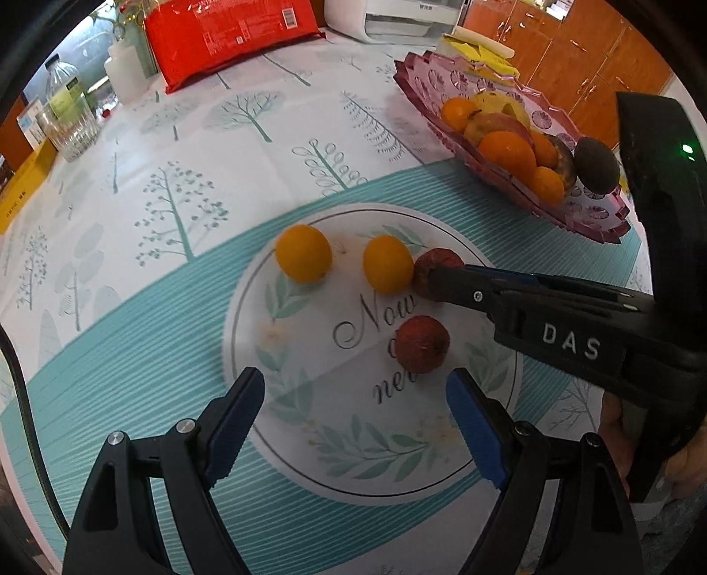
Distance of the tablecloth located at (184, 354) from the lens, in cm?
15 cm.
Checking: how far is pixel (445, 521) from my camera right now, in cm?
13 cm.
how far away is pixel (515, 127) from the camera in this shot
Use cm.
16 cm.
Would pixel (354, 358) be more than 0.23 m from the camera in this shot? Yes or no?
No.
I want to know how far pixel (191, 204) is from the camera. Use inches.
7 in.
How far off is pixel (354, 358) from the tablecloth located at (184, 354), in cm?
11 cm.
